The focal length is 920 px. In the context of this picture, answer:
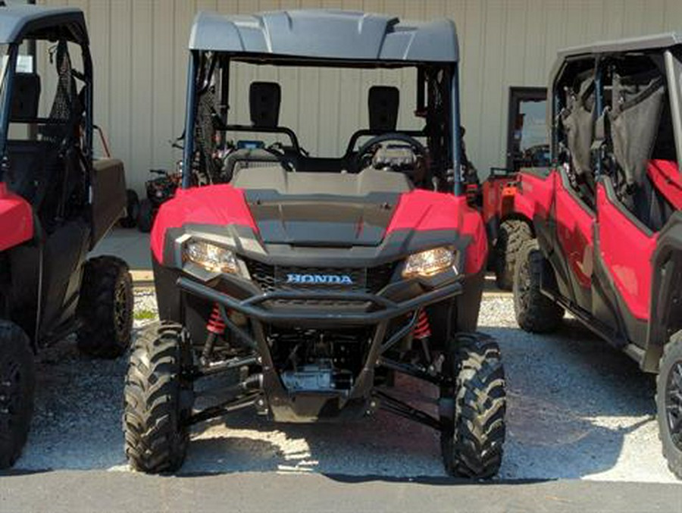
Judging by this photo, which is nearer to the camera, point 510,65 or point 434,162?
point 434,162

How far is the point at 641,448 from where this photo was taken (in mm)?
4441

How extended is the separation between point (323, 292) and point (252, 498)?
89 centimetres

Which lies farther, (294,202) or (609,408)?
(609,408)

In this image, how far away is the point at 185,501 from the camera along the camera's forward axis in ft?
12.0

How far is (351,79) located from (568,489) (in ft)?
28.9

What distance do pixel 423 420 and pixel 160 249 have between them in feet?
4.39

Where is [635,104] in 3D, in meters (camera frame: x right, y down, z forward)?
(1.57, -0.81, 4.89)

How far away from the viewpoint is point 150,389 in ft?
12.2

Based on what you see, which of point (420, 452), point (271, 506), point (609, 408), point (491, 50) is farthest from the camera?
point (491, 50)

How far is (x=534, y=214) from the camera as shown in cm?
660

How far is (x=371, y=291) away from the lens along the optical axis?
3.67 meters

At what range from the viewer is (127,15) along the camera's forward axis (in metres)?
12.2

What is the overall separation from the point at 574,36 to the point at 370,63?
8.42 m

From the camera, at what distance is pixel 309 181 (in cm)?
416

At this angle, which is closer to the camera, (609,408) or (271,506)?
(271,506)

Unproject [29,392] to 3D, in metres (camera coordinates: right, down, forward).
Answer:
(-1.36, 0.60, 4.01)

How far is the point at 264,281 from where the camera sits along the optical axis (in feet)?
12.0

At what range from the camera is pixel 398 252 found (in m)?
3.68

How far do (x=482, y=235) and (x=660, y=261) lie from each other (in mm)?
905

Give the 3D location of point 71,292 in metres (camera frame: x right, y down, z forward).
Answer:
(-1.58, 0.21, 5.40)

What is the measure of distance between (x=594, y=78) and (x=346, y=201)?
2.40m

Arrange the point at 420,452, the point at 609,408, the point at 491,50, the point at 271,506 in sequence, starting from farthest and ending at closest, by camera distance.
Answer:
the point at 491,50
the point at 609,408
the point at 420,452
the point at 271,506
